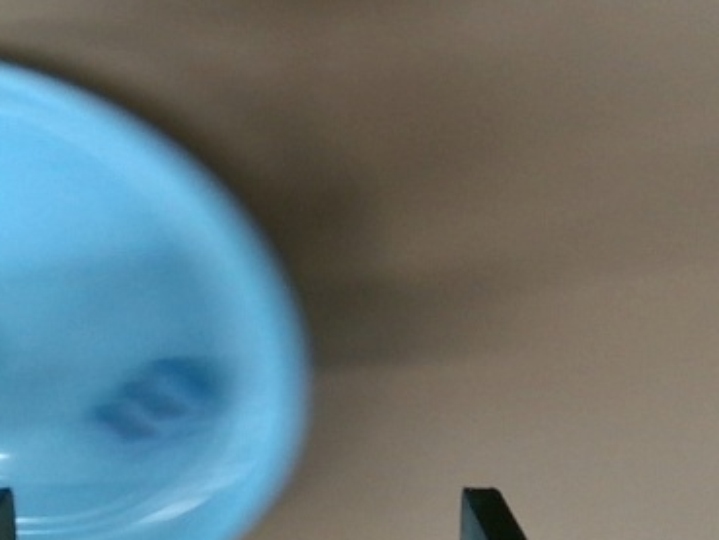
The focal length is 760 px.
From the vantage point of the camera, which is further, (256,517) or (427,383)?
(256,517)

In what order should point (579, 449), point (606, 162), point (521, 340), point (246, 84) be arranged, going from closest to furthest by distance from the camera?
point (246, 84), point (606, 162), point (521, 340), point (579, 449)

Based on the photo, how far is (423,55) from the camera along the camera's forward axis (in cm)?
20.1

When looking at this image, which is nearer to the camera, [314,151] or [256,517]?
[314,151]

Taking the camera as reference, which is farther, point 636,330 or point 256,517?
point 256,517

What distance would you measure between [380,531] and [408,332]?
89mm

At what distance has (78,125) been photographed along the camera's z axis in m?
0.186

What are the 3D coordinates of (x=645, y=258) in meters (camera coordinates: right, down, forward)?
(0.087, -0.004, 0.240)

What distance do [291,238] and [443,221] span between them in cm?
4.5

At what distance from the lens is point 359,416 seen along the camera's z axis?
26.1cm

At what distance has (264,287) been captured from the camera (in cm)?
20.5

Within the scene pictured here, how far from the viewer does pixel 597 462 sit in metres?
0.281

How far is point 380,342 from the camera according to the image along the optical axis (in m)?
0.247

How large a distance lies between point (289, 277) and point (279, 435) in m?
0.048

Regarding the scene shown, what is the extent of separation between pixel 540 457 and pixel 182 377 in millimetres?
130

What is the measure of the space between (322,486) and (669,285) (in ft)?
0.444

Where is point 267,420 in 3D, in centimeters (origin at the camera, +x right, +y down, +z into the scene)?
(-2.8, 4.6, 23.2)

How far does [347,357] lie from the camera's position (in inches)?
9.79

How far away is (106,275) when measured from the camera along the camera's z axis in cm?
21.9

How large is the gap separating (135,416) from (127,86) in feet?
0.352

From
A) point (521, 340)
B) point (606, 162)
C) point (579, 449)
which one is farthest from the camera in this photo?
point (579, 449)

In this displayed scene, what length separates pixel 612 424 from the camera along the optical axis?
272mm

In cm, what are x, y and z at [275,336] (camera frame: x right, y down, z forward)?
(-2.4, 1.8, 21.4)
